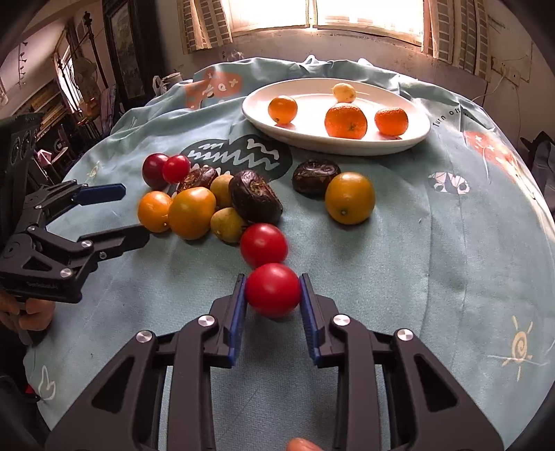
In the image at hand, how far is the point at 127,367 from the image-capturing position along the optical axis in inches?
1.83

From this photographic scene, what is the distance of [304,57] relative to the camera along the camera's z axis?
2.757 ft

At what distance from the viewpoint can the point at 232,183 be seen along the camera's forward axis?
14.6 centimetres

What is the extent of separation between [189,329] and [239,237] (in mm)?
87

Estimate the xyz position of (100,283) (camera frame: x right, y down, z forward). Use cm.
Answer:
(-16.1, 5.3, 14.3)

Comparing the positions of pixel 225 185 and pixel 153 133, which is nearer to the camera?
pixel 225 185

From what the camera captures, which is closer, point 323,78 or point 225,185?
point 225,185

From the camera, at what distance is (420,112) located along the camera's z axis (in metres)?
0.217

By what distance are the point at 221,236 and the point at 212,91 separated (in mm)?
335

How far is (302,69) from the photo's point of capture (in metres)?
0.347

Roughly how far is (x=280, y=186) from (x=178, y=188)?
0.097 m

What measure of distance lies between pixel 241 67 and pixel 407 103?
33.2cm

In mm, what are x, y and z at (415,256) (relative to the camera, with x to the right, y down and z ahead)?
(99, 21, 127)

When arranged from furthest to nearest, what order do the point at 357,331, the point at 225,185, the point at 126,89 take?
the point at 126,89
the point at 225,185
the point at 357,331

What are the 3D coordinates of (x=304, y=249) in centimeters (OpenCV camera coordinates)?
(2.0, 1.6, 14.5)

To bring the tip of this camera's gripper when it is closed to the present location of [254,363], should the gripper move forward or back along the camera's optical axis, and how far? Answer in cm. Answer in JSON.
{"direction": "back", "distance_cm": 2.6}

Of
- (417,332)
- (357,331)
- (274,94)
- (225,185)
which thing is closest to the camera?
(357,331)

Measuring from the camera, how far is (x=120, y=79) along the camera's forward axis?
1.097m

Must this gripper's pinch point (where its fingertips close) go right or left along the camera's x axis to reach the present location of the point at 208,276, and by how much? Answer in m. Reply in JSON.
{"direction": "left", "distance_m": 0.048}

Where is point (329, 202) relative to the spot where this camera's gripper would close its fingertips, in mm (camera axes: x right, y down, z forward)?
(37, -54, 16)

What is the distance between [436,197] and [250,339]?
19.4cm

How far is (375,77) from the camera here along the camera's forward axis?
1.000 feet

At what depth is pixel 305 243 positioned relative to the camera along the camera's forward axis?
0.148 meters

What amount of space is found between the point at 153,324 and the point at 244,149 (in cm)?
18.4

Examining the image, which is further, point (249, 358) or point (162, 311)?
point (162, 311)

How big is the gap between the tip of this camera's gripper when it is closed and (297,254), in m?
0.027

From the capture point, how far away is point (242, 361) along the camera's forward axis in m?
0.104
